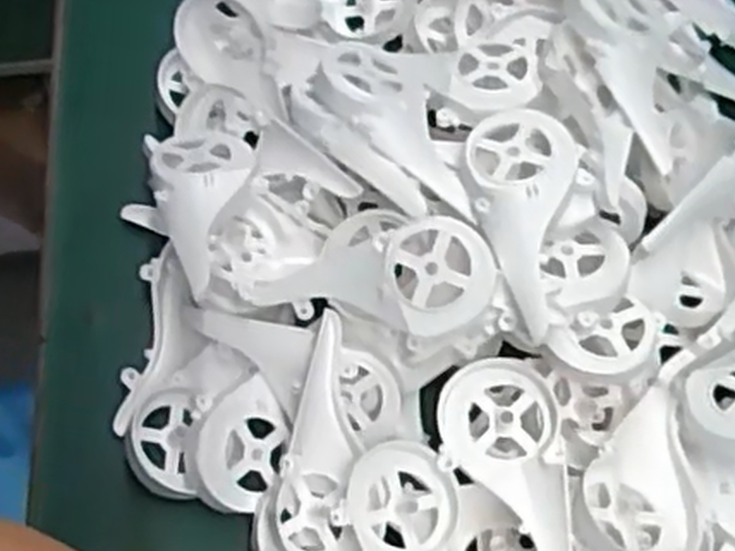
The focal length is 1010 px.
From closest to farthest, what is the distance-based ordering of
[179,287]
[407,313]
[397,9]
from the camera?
[407,313]
[179,287]
[397,9]

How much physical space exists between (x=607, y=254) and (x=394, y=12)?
16.9 cm

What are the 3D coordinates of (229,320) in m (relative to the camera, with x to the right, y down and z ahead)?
(-0.056, 0.018, 0.407)

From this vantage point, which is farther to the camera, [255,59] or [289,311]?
[255,59]

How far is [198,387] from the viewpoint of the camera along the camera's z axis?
405mm

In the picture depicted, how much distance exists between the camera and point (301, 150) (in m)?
0.42

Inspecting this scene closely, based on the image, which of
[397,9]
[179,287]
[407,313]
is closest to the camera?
[407,313]

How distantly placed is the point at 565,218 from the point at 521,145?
0.03m

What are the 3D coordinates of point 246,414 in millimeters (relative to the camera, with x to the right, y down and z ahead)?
(-47, 54, 393)

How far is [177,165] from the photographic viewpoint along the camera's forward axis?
41.4cm

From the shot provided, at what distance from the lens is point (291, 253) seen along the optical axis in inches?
16.49

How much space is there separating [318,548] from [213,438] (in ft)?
0.19

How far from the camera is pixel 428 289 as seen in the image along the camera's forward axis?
0.38 m

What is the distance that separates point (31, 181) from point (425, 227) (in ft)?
2.45

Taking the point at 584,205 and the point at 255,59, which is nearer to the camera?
the point at 584,205

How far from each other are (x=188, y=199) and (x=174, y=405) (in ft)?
0.27

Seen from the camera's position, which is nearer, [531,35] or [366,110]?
[366,110]

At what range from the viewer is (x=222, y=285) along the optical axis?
400 millimetres

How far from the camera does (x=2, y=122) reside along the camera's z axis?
0.96 metres

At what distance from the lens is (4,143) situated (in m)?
0.98

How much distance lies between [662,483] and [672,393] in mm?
38

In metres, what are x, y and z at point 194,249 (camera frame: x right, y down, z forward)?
(-0.066, -0.010, 0.387)

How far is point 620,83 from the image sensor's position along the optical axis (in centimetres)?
42.8
